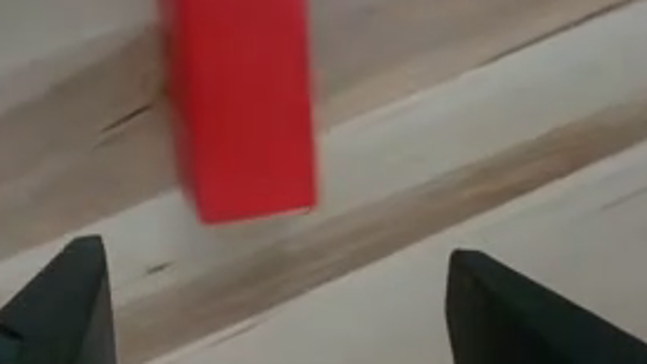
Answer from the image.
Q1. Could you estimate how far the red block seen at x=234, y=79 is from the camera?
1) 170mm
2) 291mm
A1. 1) 170mm

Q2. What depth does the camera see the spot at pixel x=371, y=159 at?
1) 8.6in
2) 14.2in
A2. 1) 8.6in

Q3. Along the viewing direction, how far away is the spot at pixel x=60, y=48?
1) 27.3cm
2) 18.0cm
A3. 2) 18.0cm

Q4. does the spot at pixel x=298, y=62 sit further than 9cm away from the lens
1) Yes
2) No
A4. 1) Yes

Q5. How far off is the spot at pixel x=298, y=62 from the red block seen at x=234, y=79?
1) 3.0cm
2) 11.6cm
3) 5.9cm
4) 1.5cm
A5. 4) 1.5cm

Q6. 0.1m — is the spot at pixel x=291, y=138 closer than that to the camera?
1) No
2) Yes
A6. 1) No

